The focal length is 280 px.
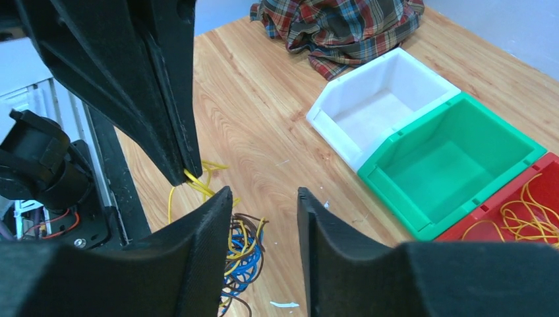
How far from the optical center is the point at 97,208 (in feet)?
1.330

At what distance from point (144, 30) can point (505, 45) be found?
2.209 ft

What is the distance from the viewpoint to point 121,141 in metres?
0.483

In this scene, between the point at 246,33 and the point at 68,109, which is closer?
the point at 68,109

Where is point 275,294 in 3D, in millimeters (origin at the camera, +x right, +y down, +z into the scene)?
(-1, 165, 340)

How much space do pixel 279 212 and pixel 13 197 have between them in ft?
1.070

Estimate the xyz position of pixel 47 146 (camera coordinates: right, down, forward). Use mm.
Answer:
(-268, -12, 328)

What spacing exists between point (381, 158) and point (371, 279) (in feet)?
1.134

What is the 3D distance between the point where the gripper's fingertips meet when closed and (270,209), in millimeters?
255

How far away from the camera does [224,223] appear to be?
0.121 m

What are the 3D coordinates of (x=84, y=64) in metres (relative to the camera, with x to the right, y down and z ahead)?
(-0.077, -0.037, 0.112)

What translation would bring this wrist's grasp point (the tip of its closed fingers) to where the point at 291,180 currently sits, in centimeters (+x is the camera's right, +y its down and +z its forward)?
(2.8, 1.6, 27.2)

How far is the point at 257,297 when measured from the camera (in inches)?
13.33

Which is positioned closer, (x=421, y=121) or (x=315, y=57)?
(x=421, y=121)

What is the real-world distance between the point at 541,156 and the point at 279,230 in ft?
1.078

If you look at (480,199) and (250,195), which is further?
(250,195)

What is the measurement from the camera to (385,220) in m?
0.380

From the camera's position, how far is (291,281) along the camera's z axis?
34.7cm

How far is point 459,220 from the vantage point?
30.6 centimetres

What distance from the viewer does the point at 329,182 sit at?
1.362 feet

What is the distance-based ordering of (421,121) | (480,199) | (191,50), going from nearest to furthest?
1. (191,50)
2. (480,199)
3. (421,121)

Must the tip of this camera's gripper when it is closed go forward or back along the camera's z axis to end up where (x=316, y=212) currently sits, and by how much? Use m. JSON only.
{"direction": "back", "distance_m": 0.045}

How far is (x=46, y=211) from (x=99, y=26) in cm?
45.6

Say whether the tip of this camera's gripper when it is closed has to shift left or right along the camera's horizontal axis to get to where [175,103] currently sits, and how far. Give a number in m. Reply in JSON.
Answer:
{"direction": "left", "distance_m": 0.035}

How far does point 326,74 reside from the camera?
0.524m

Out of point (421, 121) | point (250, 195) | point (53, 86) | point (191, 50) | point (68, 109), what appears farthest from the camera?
point (53, 86)

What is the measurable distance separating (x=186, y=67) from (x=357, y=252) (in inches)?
3.55
